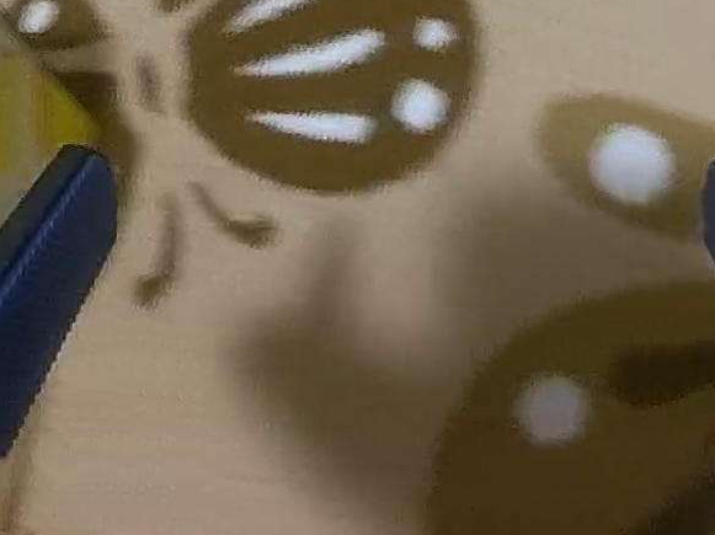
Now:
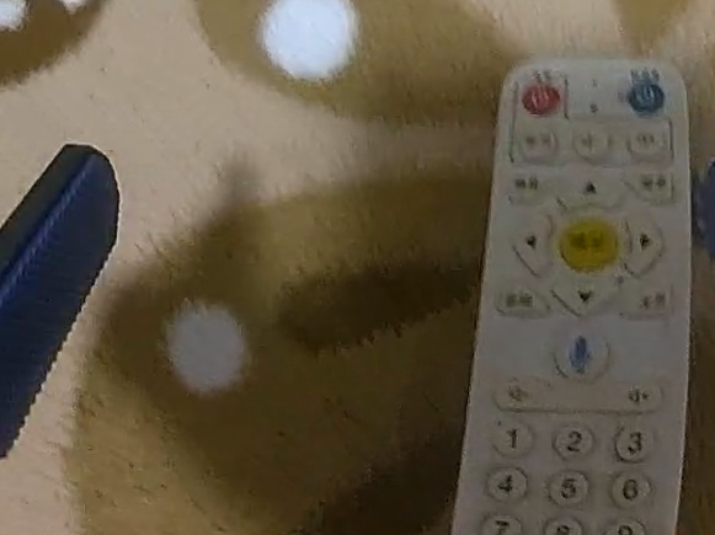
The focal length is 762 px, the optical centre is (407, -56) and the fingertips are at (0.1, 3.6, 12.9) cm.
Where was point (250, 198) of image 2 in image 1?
[589, 295]
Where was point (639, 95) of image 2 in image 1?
out of view
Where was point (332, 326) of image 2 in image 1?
[651, 390]
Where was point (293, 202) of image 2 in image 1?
[622, 298]
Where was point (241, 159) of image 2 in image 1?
[582, 264]
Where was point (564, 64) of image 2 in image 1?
out of view
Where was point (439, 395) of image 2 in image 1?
out of view
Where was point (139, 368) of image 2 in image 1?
[492, 427]
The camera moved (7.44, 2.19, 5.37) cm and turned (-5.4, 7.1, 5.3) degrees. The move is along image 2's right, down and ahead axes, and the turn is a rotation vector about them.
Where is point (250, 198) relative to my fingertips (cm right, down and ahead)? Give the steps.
Match in image 1: (589, 295)
Lens distortion: too large to triangulate
Depth by eye ≈ 16.9 cm
Right of the camera ≈ -3.7 cm
Down from the camera ≈ 6.0 cm
From the fingertips = (right, down, depth) − fingertips = (-3.7, 6.0, 16.9) − (0.1, 3.6, 12.9) = (-3.8, 2.4, 4.0) cm
Between the fingers? no
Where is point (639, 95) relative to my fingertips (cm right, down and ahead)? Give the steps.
Match in image 1: out of view, so can't triangulate
Depth by eye ≈ 15.8 cm
Right of the camera ≈ 5.0 cm
Down from the camera ≈ 3.3 cm
From the fingertips = (right, down, depth) − fingertips = (5.0, 3.3, 15.8) − (0.1, 3.6, 12.9) = (4.9, -0.3, 2.9) cm
Between the fingers? no
